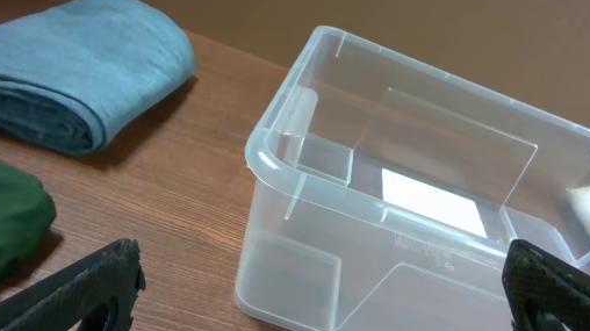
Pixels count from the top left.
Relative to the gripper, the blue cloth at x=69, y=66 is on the left.
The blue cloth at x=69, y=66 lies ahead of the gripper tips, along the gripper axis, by 25cm.
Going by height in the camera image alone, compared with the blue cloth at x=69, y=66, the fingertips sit lower.
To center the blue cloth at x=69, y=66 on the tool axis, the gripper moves 23cm left and 3cm down.
